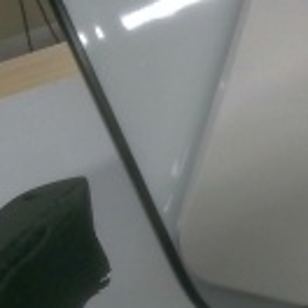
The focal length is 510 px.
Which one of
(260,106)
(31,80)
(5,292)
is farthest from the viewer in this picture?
(31,80)

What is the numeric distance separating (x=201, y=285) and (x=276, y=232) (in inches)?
1.31

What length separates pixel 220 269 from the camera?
0.161 meters

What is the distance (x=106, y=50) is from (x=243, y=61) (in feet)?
0.150

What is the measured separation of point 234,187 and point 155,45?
5.5 cm

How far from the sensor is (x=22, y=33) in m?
1.468

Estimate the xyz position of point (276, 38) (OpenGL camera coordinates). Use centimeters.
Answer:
(3.9, 3.7, -15.8)

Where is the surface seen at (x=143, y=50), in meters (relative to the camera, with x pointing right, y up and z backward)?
(-0.003, 0.034, -0.174)

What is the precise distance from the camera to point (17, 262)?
75 mm

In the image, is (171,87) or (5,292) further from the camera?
(171,87)

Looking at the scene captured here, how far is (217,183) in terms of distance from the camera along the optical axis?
0.158 metres

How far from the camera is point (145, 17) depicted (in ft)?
0.574

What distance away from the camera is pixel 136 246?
0.838ft

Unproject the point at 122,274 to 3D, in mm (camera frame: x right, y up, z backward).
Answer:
(-14, -56, -246)

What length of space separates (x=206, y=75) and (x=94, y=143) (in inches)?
6.22

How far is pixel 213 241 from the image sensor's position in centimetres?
16.0

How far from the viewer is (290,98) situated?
0.158 m

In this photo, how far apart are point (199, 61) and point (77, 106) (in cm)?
19.1

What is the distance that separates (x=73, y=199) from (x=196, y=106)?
0.305 feet

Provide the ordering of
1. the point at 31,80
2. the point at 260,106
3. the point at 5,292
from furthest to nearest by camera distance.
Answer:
the point at 31,80
the point at 260,106
the point at 5,292

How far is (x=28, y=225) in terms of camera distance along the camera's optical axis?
3.20 inches

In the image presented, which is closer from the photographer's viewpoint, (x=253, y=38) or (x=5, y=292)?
(x=5, y=292)

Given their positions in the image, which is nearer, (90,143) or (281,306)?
(281,306)
